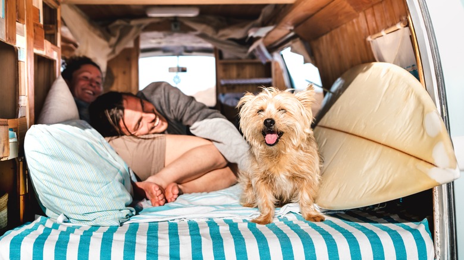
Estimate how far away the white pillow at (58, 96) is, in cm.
266.0
